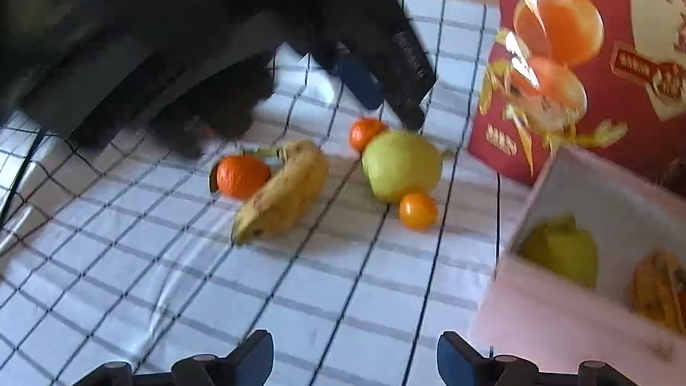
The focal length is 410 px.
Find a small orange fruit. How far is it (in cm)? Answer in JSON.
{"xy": [417, 209], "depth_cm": 30.0}
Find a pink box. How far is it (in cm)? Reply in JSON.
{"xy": [593, 345], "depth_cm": 18.4}
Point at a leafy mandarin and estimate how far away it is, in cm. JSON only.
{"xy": [241, 175], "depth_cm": 31.2}
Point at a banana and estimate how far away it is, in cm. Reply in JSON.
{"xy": [285, 197], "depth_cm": 28.6}
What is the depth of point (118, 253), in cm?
26.9
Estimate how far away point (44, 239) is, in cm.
27.4
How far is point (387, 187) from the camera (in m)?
0.311
